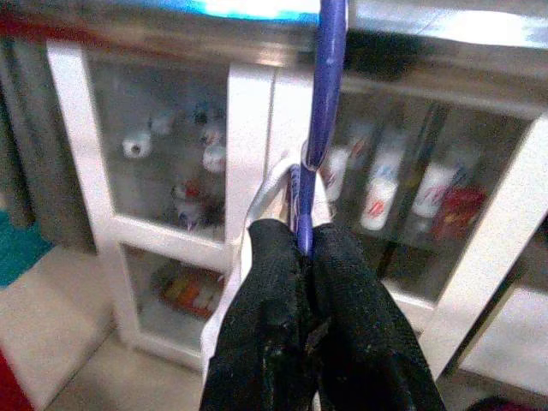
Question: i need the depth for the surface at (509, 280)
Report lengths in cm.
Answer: 49.5 cm, roughly.

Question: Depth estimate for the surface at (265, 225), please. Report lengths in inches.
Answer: Close to 3.5 in.

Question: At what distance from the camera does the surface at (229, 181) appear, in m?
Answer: Around 0.546 m.

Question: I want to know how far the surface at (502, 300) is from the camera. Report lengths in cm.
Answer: 50.8 cm, roughly.

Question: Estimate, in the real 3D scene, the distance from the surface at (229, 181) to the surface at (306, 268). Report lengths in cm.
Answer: About 47.4 cm, straight-line.

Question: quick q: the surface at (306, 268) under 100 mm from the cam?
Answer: yes

